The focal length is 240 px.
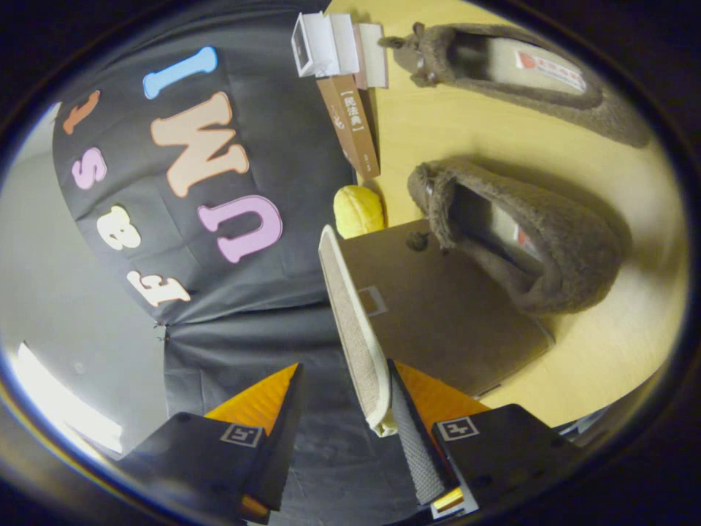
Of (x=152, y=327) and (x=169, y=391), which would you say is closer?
(x=169, y=391)

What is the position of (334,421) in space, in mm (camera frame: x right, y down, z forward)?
(-64, 738, 770)

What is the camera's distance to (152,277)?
98.9cm

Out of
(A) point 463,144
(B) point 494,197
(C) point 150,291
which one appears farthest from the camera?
(C) point 150,291

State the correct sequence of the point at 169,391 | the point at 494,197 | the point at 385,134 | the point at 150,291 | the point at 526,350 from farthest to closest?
the point at 150,291 → the point at 169,391 → the point at 385,134 → the point at 526,350 → the point at 494,197

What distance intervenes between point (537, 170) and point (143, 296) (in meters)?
1.735

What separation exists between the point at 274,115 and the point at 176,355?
150.5 cm

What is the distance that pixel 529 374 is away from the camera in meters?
0.192

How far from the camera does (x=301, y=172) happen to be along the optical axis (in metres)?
0.813

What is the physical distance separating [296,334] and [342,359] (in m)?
0.278

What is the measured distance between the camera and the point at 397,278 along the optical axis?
0.201 m

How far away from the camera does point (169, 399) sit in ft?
2.690

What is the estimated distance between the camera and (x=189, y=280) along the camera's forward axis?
105.7 centimetres

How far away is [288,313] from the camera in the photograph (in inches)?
47.12

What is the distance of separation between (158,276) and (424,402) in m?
1.401

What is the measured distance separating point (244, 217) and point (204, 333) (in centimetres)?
84.7

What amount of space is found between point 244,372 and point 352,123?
3.968 ft

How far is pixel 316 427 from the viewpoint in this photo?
0.755m

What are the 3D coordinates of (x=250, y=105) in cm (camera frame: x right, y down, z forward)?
(-33.0, -61.6, 58.6)

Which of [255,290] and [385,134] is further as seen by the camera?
[255,290]

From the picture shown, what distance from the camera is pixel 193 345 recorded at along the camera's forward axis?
1109mm

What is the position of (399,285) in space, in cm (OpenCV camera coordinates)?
(4.0, 2.1, 19.6)

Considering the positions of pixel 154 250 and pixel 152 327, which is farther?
pixel 152 327
